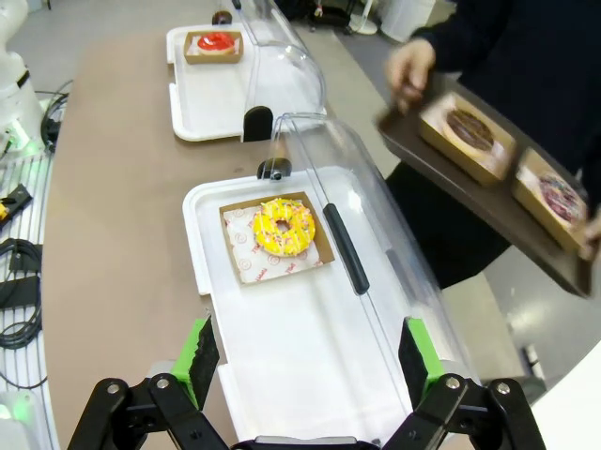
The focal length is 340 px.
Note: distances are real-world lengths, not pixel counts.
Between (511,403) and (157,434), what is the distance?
422mm

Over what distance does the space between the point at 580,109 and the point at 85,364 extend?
2.662ft

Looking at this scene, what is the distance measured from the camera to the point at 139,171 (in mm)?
545

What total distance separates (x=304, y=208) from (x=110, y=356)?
361 millimetres

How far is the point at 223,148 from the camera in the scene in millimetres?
602

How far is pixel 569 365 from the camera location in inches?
58.31

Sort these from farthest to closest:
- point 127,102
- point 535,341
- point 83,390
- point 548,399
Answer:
point 535,341 → point 127,102 → point 548,399 → point 83,390

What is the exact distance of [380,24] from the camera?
2918mm

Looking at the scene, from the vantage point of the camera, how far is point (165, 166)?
1.836ft

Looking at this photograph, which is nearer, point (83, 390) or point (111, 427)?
point (111, 427)

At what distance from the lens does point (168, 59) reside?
2.243 feet

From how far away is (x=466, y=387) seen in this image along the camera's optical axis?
0.288 feet

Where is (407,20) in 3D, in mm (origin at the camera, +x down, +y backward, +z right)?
(-2007, -2669, 1006)

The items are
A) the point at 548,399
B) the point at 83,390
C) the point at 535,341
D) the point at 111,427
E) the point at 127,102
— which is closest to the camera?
the point at 111,427

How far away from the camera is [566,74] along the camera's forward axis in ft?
1.180

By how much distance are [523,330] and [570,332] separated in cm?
48.2

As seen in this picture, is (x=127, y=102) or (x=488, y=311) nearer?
(x=127, y=102)

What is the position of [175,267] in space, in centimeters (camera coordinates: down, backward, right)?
(5.3, -47.2, -18.4)

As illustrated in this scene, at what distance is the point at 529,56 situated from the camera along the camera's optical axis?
0.399m

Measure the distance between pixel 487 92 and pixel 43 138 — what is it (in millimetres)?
1008

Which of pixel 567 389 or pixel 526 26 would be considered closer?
pixel 526 26

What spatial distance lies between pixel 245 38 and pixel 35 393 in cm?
95.5

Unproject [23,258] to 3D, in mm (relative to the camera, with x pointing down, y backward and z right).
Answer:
(55, -538, -577)
